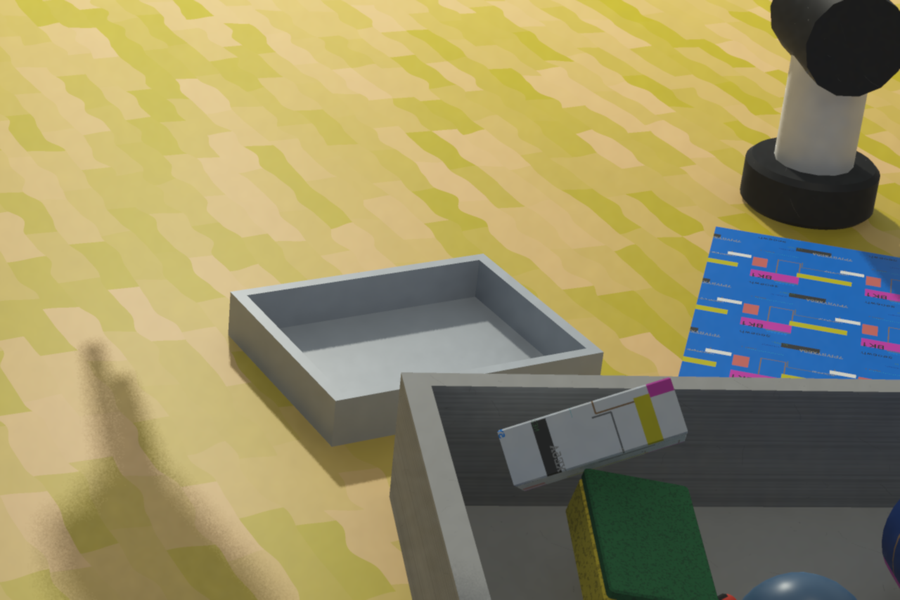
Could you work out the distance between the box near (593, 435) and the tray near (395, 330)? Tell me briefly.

Somewhere around 31.5 centimetres.

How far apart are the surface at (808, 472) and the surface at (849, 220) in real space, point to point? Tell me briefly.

Somewhere around 40.4 centimetres.

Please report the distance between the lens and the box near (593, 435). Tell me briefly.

About 98.9 centimetres from the camera.

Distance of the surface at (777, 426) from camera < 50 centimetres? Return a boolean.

false

